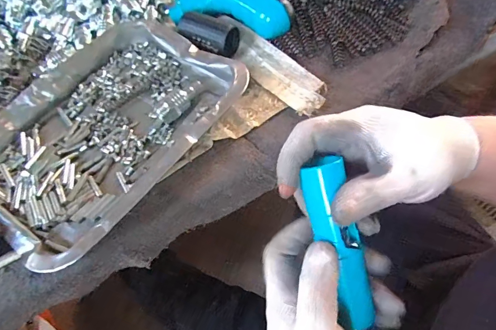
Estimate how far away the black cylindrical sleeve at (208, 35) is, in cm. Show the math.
Opposite edges: (176, 23), (239, 47)
True size ≈ 7.1 cm
Size in the image = √((239 − 176)² + (47 − 23)²) = 67 px
Focal length ≈ 350 px
Depth = focal length × true size / size in the image = 350 × 7.1 / 67 = 37.1 cm
